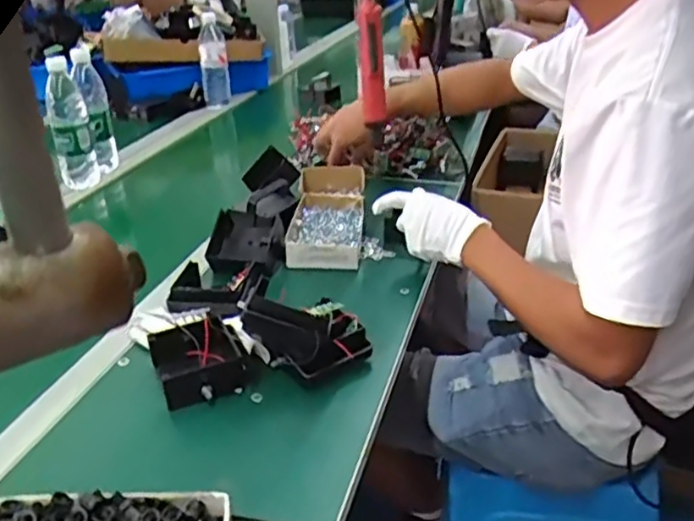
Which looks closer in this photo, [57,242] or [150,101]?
[57,242]

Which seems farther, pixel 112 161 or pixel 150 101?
pixel 150 101

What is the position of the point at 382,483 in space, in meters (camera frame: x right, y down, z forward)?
(0.056, 0.350, 1.060)

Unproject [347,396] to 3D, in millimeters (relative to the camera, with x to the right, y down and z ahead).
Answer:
(0, 142, 704)

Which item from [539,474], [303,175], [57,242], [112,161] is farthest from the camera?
[112,161]

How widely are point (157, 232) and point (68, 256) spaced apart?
176.8 cm

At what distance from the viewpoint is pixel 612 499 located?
0.900 metres

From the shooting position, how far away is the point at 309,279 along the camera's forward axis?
924 millimetres

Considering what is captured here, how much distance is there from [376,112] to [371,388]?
484mm

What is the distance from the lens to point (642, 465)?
0.868 metres

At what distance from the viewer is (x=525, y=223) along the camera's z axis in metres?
1.208

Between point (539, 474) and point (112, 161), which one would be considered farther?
point (112, 161)

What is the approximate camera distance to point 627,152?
0.626 metres

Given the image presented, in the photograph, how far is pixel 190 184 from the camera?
179.1cm

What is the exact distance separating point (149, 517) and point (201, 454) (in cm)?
13.9

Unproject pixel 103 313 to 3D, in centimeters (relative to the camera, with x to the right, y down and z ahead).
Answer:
(-6.9, 1.5, 19.2)

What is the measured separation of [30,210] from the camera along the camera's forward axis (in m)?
0.186

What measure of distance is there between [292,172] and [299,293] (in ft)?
0.852

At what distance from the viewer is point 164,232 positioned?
1894mm

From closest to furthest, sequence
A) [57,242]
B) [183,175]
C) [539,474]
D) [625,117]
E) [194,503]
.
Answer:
[57,242]
[194,503]
[625,117]
[539,474]
[183,175]

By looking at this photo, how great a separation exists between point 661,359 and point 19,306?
30.32 inches

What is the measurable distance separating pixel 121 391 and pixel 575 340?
0.479 m

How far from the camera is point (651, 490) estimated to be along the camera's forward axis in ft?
2.945
